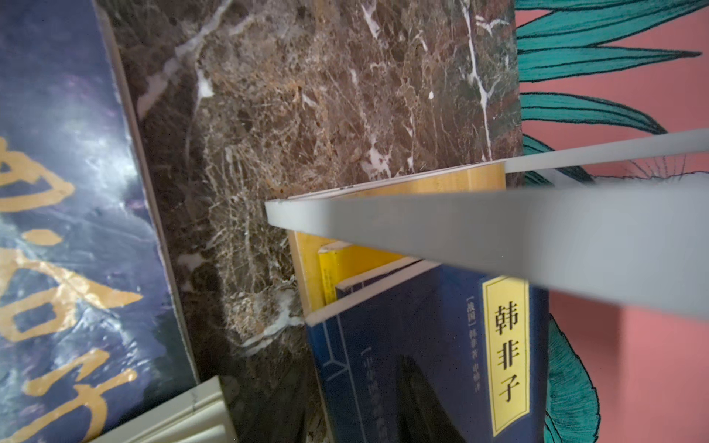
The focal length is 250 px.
Hey, can you tell whether the gripper is left or right of the navy labelled book near (429, 346) in this picture? -> Left
left or right: which way does the yellow label near (506, 360) go to reach the yellow book near (345, 259)? -> Left
Answer up or down. In the frame, which way is the yellow book near (345, 259) from the navy labelled book near (429, 346)? -> Up
